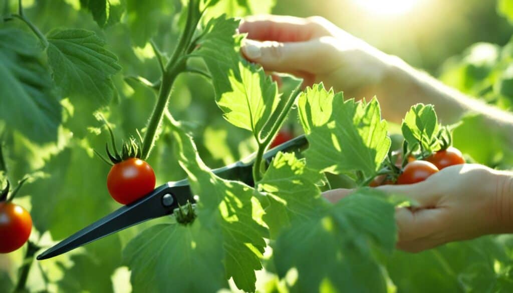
Input: How far is the red cherry tomato at (130, 181) from me, looking through this camera (cm)? Reply in plain English.
Output: The red cherry tomato at (130, 181) is at a depth of 56.1 cm.
Input: Find the distance between the green leaf at (241, 81) and the camera. Give it in cm. Reply in plain English.
Output: Seen from the camera, the green leaf at (241, 81) lies at a depth of 55.8 cm.
Input: what length is the pruning shears
Give it in cm. Reply in plain English.
Output: Measured along its longest side, the pruning shears is about 18.2 cm.
Input: Would you mind estimating how wide the red cherry tomato at (130, 181) is (cm)? Reply in plain English.
Output: The physical width of the red cherry tomato at (130, 181) comes out to 3.0 cm.
Input: How far is the pruning shears from me, looking through this camera (cm)? Reply in plain English.
Output: From where the picture was taken, the pruning shears is about 57.9 cm away.
